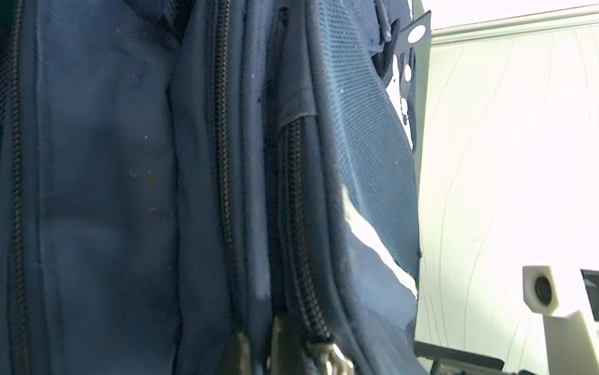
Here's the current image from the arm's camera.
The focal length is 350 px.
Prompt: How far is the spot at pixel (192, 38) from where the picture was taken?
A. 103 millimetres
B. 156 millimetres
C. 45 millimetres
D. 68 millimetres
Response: A

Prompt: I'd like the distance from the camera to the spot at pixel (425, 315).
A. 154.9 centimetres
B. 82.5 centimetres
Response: B

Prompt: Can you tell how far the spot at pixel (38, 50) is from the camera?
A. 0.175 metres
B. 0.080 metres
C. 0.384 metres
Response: B

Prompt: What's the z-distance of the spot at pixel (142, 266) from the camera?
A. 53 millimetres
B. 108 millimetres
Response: B

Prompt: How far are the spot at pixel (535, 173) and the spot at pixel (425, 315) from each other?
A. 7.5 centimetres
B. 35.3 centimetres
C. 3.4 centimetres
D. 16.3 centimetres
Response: B

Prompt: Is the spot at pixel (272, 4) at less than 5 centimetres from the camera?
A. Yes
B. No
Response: B

